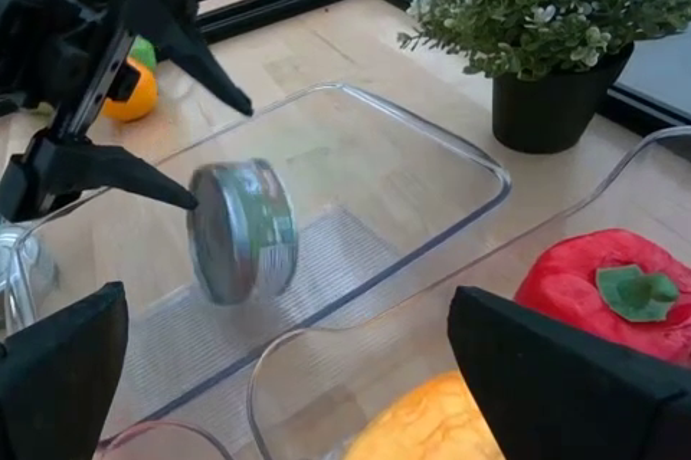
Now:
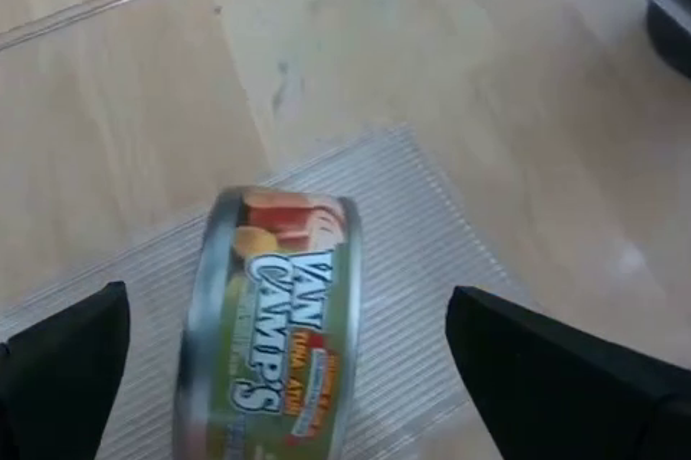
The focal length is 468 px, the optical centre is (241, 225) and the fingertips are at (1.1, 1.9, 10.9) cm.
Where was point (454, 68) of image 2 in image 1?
[374, 175]
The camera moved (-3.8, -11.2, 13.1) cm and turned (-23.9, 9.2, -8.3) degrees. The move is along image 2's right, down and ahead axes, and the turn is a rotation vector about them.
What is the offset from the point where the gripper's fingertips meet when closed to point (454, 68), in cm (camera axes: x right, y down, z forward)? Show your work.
Match in image 1: (374, 175)
Lens distortion: small
Without the rotation = (374, 175) rotated by (23.9, -9.2, 8.3) degrees = (329, -21)
Parallax in x = 329 - 454 = -125 px
Pixels from centre = 329 - 241 = 88 px
Depth = (focal length * move right - pixels from centre * move ahead) / parallax = (468 * (-3.8) - 88 * 13.1) / (-125) = (-1778.4 - 1152.8) / (-125) = -2931.2 / (-125) = 23.4 cm
Right of the camera = (x - centre x) * depth / focal length = (454 - 241) * 23.4 / 468 = 10.7 cm
Down from the camera = (y - centre y) * depth / focal length = (68 - 225) * 23.4 / 468 = -7.8 cm
From the fingertips = (right, down, depth) - fingertips = (10.7, -7.8, 23.4) - (1.1, 1.9, 10.9) = (9.6, -9.7, 12.5) cm
Between the fingers? no
